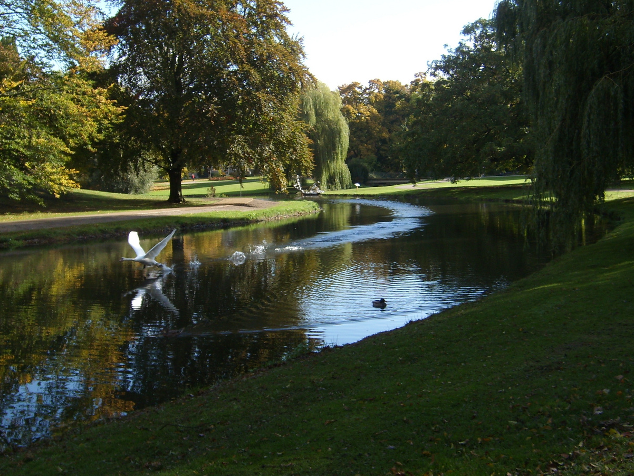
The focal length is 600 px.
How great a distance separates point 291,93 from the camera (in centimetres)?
3814

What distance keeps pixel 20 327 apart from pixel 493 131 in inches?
1404

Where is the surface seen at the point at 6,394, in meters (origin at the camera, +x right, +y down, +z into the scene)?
(-4.22, 2.13, 8.09)

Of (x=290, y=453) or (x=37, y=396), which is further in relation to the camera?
(x=37, y=396)

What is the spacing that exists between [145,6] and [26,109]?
384 inches

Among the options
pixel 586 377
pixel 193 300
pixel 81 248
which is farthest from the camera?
pixel 81 248

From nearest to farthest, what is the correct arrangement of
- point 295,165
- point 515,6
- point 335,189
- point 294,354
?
point 294,354 → point 515,6 → point 295,165 → point 335,189

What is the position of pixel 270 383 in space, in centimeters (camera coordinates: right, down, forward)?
(-57, 178, 735)

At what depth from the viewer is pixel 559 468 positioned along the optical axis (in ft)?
14.4

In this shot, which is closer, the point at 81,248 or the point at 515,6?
the point at 515,6

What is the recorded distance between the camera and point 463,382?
6392mm

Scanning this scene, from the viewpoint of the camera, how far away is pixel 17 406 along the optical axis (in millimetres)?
7660

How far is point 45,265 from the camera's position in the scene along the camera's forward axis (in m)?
19.1

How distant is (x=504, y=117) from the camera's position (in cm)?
4022

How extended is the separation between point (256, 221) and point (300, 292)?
20085mm

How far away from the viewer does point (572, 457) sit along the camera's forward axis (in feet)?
14.9

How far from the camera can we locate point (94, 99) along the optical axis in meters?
31.7

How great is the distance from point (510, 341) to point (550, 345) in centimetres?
56

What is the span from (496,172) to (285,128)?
1775 inches

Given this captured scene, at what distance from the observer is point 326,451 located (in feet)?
16.4

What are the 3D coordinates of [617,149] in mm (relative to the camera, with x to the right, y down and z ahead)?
(5950, -1753, 11872)

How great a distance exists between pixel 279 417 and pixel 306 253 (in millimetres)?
14537

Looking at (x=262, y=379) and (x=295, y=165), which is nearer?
(x=262, y=379)
